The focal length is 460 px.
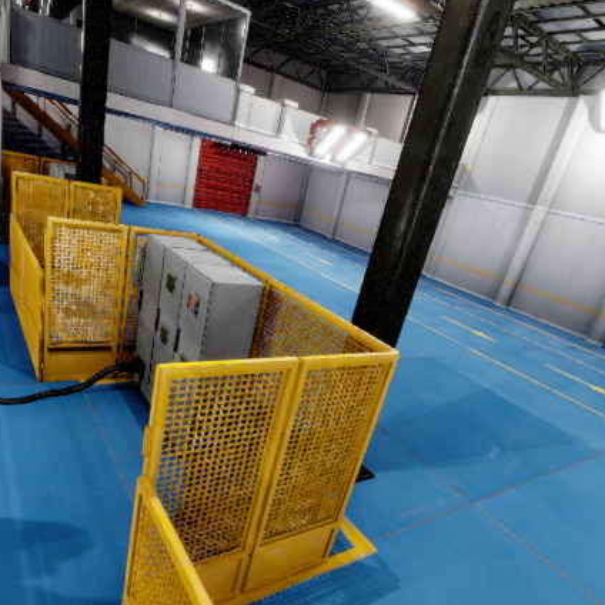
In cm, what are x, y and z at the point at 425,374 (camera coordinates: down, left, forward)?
(162, -265, 995)

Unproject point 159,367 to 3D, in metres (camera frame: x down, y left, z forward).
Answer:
(0.37, 0.80, 2.45)

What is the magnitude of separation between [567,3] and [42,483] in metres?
13.9

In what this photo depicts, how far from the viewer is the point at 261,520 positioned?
11.2ft

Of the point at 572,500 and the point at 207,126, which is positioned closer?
the point at 572,500

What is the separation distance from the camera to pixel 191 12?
50.6ft

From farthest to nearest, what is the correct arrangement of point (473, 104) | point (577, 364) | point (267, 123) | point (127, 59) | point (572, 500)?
point (267, 123) > point (577, 364) > point (127, 59) > point (572, 500) > point (473, 104)

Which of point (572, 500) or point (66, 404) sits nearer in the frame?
point (66, 404)

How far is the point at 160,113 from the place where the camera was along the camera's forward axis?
13.7 m

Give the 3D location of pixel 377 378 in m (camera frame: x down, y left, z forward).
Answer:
(0.63, -0.59, 3.65)

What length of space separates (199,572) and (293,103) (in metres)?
15.3

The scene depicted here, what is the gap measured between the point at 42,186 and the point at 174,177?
18.4 metres

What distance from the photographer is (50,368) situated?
6.02 meters

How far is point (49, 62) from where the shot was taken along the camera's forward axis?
38.7ft

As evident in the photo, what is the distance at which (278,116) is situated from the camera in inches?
632

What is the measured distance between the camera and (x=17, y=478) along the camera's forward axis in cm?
423

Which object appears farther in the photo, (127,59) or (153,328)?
(127,59)

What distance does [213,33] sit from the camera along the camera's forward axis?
82.9 feet

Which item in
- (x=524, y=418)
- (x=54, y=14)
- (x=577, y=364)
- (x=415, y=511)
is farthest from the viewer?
(x=54, y=14)

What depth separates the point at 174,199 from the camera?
26.8 meters

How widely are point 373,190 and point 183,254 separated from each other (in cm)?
2264

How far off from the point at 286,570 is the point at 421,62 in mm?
24162

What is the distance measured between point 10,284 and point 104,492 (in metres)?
6.41
